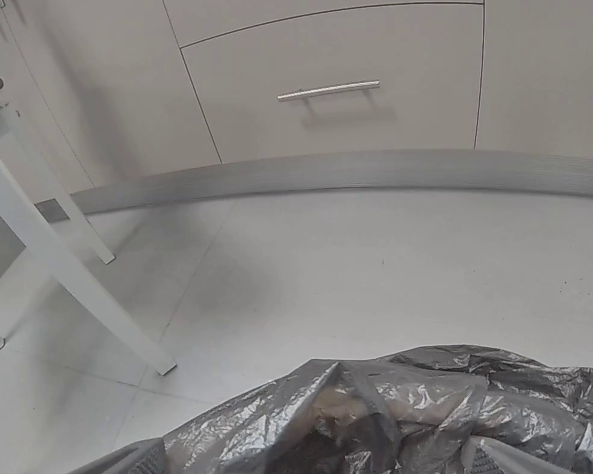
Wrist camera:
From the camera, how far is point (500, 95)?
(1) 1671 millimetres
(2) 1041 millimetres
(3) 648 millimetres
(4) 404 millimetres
(4) 404 millimetres
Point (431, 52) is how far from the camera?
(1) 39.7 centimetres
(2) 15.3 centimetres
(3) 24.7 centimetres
(1) 39.7 centimetres
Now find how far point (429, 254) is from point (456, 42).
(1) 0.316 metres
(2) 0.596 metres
(1) 0.316 metres
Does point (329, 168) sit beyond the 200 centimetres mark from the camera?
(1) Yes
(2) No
(2) No
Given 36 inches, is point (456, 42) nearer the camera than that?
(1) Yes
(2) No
(1) Yes
